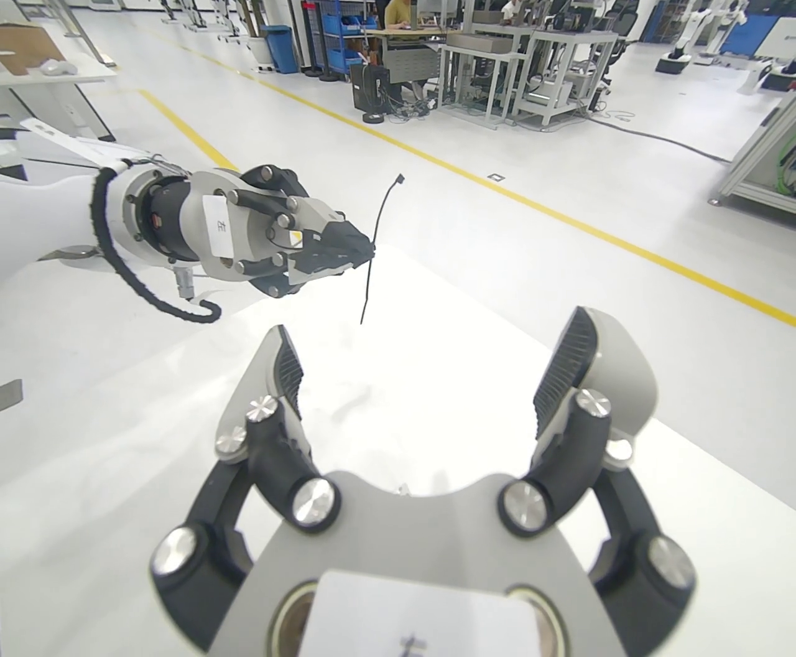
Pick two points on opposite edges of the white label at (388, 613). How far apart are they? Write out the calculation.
Real size ≈ 3.4 cm
Edge pixels: (310, 613), (533, 613)
Apparent size = 533 - 310 = 223 px
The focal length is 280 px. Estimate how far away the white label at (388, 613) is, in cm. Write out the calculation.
Distance = focal length × real size / apparent size = 280 × 3.4 / 223 = 4.3 cm
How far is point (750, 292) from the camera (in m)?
1.558
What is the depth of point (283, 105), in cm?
344.5
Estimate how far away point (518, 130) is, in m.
3.214
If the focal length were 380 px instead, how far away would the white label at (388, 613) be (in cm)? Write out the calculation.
Distance = focal length × real size / apparent size = 380 × 3.4 / 223 = 5.8 cm
